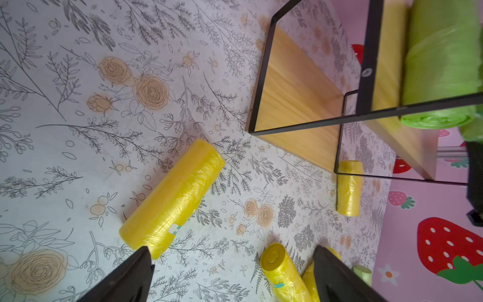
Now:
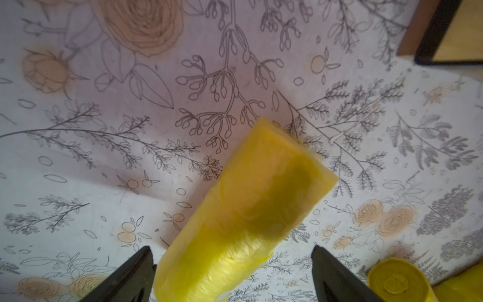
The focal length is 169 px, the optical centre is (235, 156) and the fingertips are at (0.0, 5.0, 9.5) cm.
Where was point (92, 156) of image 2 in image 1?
[101, 146]
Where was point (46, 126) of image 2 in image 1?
[83, 125]
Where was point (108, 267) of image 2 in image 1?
[67, 241]
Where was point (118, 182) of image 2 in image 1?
[110, 164]
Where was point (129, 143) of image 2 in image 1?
[127, 143]
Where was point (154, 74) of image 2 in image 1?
[150, 116]
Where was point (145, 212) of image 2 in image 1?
[120, 190]
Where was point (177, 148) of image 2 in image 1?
[152, 151]
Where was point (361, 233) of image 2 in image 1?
[250, 223]
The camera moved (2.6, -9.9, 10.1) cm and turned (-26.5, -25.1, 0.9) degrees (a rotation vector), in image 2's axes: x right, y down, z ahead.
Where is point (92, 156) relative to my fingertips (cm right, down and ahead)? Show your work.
In image 1: (101, 146)
Lens distortion: small
Without the rotation = (101, 146) rotated by (26.5, 25.1, -0.9) degrees = (186, 71)
Parallax in x = 186 - 92 = 94 px
Pixels from centre = 186 - 235 = -49 px
Depth = (focal length * move right - pixels from centre * move ahead) / parallax = (169 * 2.6 - (-49) * 10.1) / 94 = (439.4 - (-494.9)) / 94 = 934.3 / 94 = 9.9 cm
Right of the camera = (x - centre x) * depth / focal length = (92 - 235) * 9.9 / 169 = -8.4 cm
Down from the camera = (y - centre y) * depth / focal length = (156 - 156) * 9.9 / 169 = 0.0 cm
Offset = (right, down, depth) - fingertips = (-8.4, 0.0, 9.9) - (0.0, 5.0, 9.5) = (-8.4, -5.0, 0.4) cm
Would the fingertips close on that exact spot? no
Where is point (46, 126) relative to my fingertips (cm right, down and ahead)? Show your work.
In image 1: (83, 125)
Lens distortion: small
Without the rotation = (83, 125) rotated by (26.5, 25.1, -0.9) degrees = (169, 52)
Parallax in x = 169 - 46 = 123 px
Pixels from centre = 169 - 235 = -66 px
Depth = (focal length * move right - pixels from centre * move ahead) / parallax = (169 * 2.6 - (-66) * 10.1) / 123 = (439.4 - (-666.6)) / 123 = 1106 / 123 = 9.0 cm
Right of the camera = (x - centre x) * depth / focal length = (46 - 235) * 9.0 / 169 = -10.1 cm
Down from the camera = (y - centre y) * depth / focal length = (126 - 156) * 9.0 / 169 = -1.6 cm
Offset = (right, down, depth) - fingertips = (-10.1, -1.6, 9.0) - (0.0, 5.0, 9.5) = (-10.1, -6.6, -0.5) cm
Would the fingertips close on that exact spot? no
